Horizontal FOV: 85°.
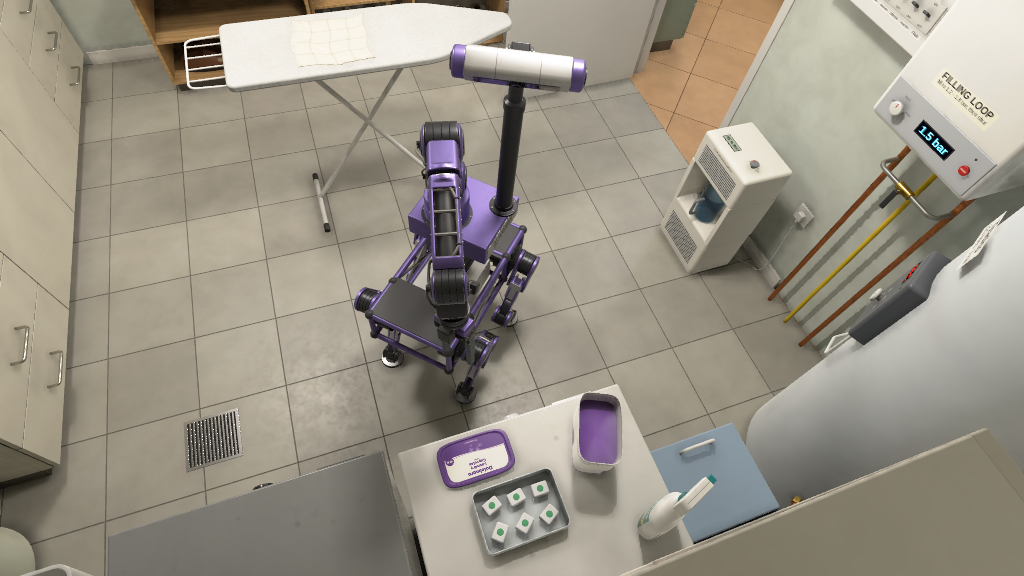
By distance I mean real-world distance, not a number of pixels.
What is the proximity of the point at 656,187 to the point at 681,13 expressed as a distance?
130.4 centimetres

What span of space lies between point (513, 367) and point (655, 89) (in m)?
2.142

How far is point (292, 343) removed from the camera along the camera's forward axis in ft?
7.861

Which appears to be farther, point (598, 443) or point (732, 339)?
point (732, 339)

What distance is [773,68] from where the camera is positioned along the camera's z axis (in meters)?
2.443

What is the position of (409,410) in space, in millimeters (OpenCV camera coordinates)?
(-420, 501, 2282)

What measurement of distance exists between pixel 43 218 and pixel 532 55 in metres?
2.239

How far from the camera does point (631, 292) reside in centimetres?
268.6

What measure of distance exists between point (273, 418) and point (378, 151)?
1522 mm

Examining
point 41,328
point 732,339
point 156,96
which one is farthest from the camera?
point 156,96

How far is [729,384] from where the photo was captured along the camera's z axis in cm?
246.8

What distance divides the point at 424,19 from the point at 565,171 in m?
1.142

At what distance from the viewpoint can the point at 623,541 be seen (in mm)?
1288

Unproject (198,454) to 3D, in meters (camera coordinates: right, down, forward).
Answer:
(-1.192, 0.633, 2.119)

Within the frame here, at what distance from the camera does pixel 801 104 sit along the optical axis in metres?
2.348

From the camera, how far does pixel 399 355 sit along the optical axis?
2.351 m

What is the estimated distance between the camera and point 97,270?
8.216 ft

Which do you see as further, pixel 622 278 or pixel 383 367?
pixel 622 278

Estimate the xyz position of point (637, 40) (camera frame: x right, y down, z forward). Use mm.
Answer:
(748, -1475, 3322)

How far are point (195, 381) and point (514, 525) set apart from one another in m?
1.637

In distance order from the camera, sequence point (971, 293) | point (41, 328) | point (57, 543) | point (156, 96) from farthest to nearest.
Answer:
point (156, 96) > point (41, 328) > point (57, 543) > point (971, 293)

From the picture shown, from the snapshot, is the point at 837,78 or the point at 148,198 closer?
the point at 837,78

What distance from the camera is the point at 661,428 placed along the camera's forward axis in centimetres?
233.3
